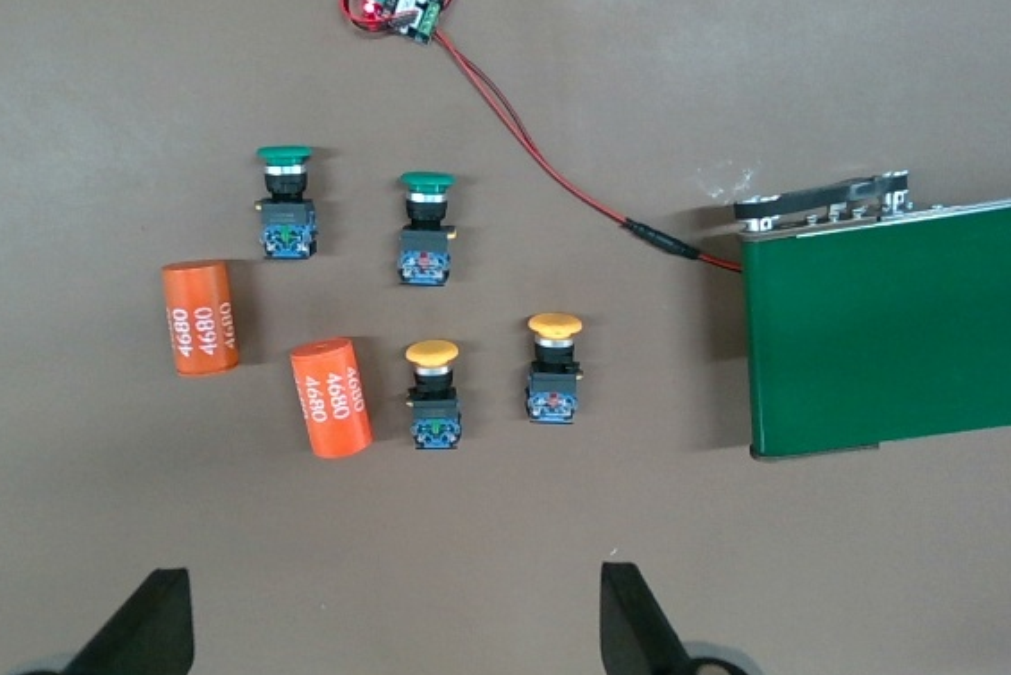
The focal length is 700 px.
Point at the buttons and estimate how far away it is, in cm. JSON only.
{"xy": [433, 357], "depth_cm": 50.5}
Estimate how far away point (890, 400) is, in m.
0.456
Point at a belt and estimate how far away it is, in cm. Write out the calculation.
Position in the image: (875, 330)
Edges: (869, 177), (889, 441)
Size in pixels = √((889 - 869)² + (441 - 177)²) = 265 px
Actual size ≈ 17.6 cm
Depth = focal length · actual size / size in pixels = 700 · 17.6 / 265 = 46.5 cm
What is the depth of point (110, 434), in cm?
55.7
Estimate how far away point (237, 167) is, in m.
0.507
